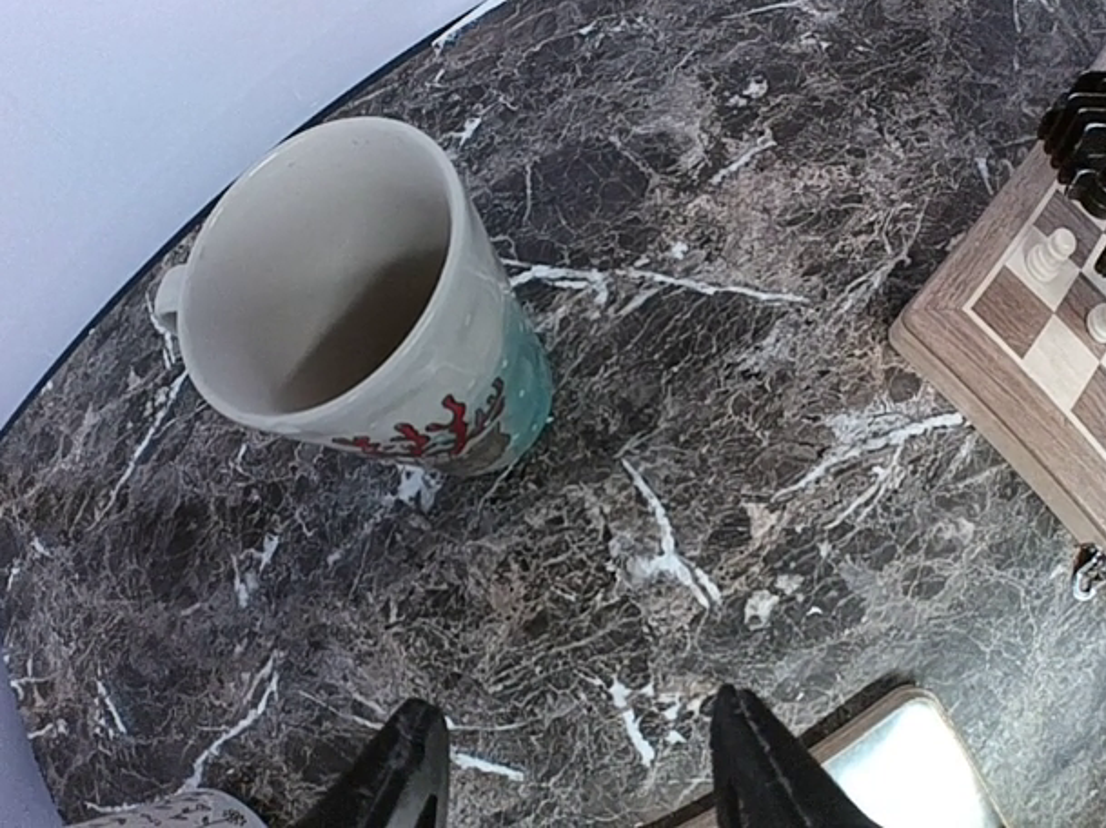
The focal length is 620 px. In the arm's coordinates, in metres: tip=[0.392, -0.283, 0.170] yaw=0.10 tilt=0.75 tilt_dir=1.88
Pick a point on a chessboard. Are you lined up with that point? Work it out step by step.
Chessboard: pixel (1066, 405)
Spot straight below the gripper: (651, 641)
Gap right in the image ≈ 0.183 m
Gap up in the image ≈ 0.076 m
Image right, in the arm's axes = (cos(yaw), sin(yaw)) = (cos(0.10), sin(0.10)) = (0.995, 0.100)
Image up, in the arm's axes = (-sin(yaw), cos(yaw)) = (-0.100, 0.995)
Move = gap right × image right + gap up × image up = 0.183 × (0.995, 0.100) + 0.076 × (-0.100, 0.995) = (0.174, 0.094) m
Target = tip + move = (0.392, -0.283) + (0.174, 0.094) = (0.566, -0.189) m
Distance to move = √(0.174² + 0.094²) = 0.198 m
Lined up (within 0.02 m)? 0.198 ≥ 0.02, so no
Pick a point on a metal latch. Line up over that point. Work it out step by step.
Metal latch: pixel (1096, 569)
Spot straight below the gripper: (651, 641)
Gap right in the image ≈ 0.202 m
Gap up in the image ≈ 0.007 m
Image right, in the arm's axes = (cos(yaw), sin(yaw)) = (cos(0.10), sin(0.10)) = (0.995, 0.100)
Image up, in the arm's axes = (-sin(yaw), cos(yaw)) = (-0.100, 0.995)
Move = gap right × image right + gap up × image up = 0.202 × (0.995, 0.100) + 0.007 × (-0.100, 0.995) = (0.200, 0.027) m
Target = tip + move = (0.392, -0.283) + (0.200, 0.027) = (0.592, -0.256) m
Distance to move = √(0.200² + 0.027²) = 0.202 m
Already lined up (within 0.02 m)? 0.202 ≥ 0.02, so no
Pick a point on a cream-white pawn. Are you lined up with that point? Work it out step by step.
Cream-white pawn: pixel (1103, 318)
Spot straight below the gripper: (651, 641)
Gap right in the image ≈ 0.207 m
Gap up in the image ≈ 0.110 m
Image right, in the arm's axes = (cos(yaw), sin(yaw)) = (cos(0.10), sin(0.10)) = (0.995, 0.100)
Image up, in the arm's axes = (-sin(yaw), cos(yaw)) = (-0.100, 0.995)
Move = gap right × image right + gap up × image up = 0.207 × (0.995, 0.100) + 0.110 × (-0.100, 0.995) = (0.195, 0.130) m
Target = tip + move = (0.392, -0.283) + (0.195, 0.130) = (0.587, -0.153) m
Distance to move = √(0.195² + 0.130²) = 0.234 m
Lined up (within 0.02 m)? 0.234 ≥ 0.02, so no
